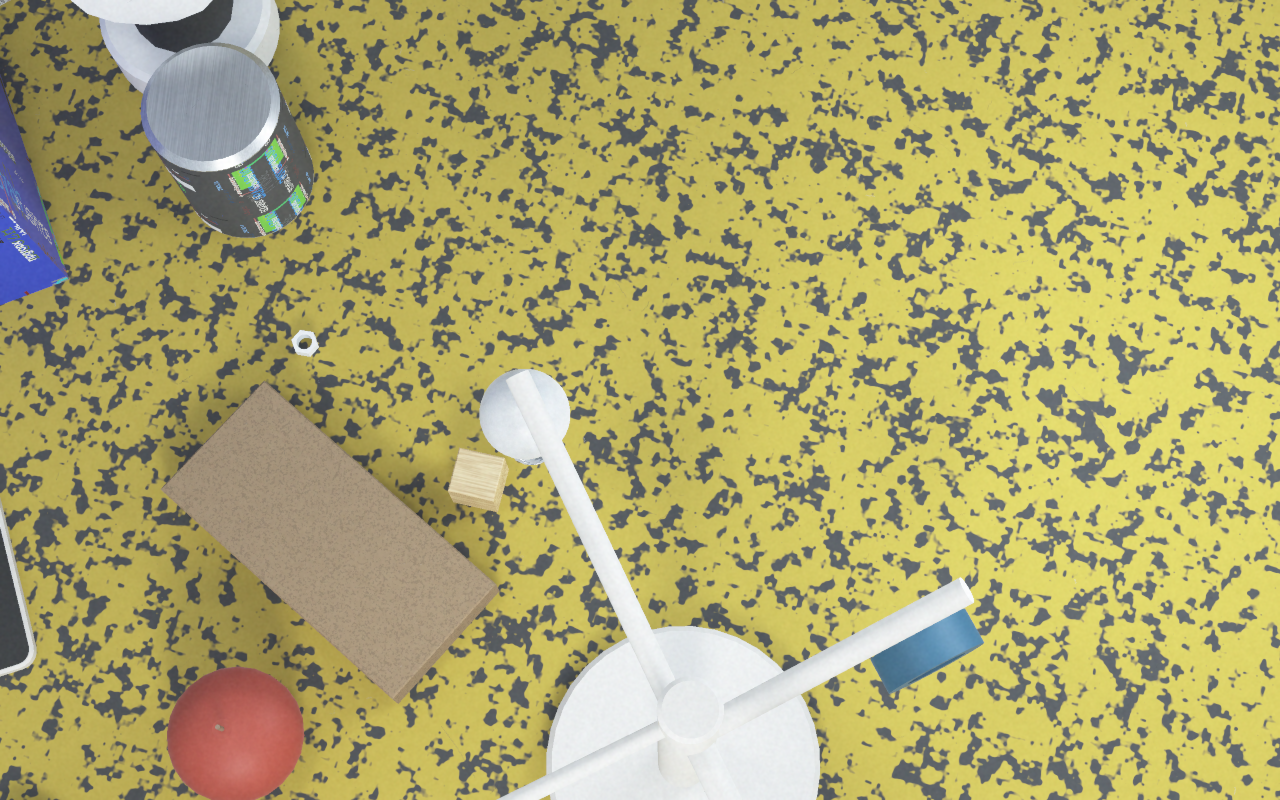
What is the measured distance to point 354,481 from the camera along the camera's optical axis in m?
1.037

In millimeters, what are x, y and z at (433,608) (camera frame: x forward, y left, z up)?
(1018, 111, -112)

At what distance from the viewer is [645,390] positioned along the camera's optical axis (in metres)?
1.074

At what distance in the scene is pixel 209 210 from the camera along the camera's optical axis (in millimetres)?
1060

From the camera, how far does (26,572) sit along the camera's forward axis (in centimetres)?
105.1

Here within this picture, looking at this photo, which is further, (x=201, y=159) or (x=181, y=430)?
(x=181, y=430)

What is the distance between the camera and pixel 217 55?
1.011 m

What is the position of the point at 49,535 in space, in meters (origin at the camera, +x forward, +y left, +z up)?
(1.056, 0.328, -0.075)

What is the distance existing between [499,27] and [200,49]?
7.74 inches

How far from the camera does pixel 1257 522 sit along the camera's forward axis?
1050 millimetres

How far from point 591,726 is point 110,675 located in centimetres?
26.5

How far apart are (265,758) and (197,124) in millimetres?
332

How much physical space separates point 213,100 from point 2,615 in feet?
0.995

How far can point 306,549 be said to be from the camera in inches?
40.44

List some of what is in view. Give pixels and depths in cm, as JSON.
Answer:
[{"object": "bulb", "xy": [511, 421], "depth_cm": 88.0}]

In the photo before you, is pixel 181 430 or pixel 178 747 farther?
pixel 181 430

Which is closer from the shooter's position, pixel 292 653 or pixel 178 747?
pixel 178 747

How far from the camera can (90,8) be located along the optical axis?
1.006 meters
